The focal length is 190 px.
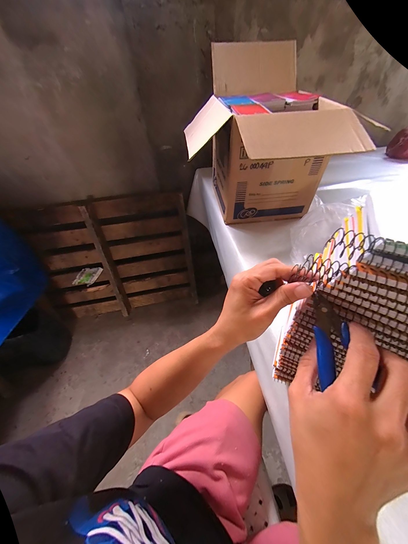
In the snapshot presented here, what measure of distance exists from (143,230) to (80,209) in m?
0.317

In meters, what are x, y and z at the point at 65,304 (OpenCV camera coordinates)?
(-0.862, 0.201, 1.211)

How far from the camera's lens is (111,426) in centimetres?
23.3

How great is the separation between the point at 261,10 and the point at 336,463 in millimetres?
1230

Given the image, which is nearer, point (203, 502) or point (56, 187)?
point (203, 502)

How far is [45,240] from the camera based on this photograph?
1.029 meters

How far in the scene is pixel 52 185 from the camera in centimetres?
97.4

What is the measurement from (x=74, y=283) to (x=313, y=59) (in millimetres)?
1606

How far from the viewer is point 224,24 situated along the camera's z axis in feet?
2.278

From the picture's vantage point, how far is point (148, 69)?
0.764 metres

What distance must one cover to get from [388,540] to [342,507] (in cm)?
24.1

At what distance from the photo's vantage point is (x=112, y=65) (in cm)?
72.4

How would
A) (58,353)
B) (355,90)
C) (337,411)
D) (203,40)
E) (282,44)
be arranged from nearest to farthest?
(337,411)
(282,44)
(203,40)
(355,90)
(58,353)

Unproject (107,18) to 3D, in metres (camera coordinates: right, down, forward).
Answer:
(-0.322, -0.846, 0.651)

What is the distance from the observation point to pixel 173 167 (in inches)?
38.56

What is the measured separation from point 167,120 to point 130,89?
0.621ft

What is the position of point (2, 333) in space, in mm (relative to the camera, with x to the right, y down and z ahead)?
(-834, 254, 804)

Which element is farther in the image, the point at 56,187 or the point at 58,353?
the point at 58,353

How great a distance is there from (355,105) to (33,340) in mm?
2025

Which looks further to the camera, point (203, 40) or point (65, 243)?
point (65, 243)

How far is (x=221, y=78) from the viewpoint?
60.3cm

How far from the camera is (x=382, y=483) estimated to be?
12.8 centimetres

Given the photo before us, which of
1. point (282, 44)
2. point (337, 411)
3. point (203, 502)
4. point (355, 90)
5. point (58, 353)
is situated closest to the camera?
point (337, 411)
